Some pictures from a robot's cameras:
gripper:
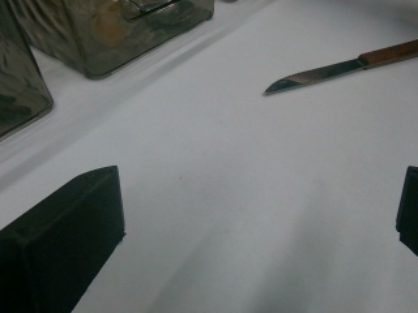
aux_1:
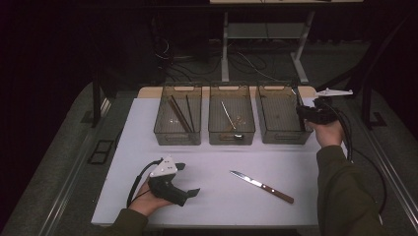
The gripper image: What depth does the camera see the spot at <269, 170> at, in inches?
6.5 inches.
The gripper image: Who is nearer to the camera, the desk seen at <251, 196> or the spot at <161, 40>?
The desk seen at <251, 196>.
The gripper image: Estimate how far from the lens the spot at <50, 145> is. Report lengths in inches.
6.7 inches.
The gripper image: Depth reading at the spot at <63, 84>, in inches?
8.2 inches.
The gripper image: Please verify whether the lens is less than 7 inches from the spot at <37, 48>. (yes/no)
No.
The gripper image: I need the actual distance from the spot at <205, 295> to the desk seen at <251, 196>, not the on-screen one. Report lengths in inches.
2.2 inches.
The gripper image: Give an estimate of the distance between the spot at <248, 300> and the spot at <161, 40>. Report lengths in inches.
8.2 inches.
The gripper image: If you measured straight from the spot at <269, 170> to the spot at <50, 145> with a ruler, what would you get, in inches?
5.0 inches.
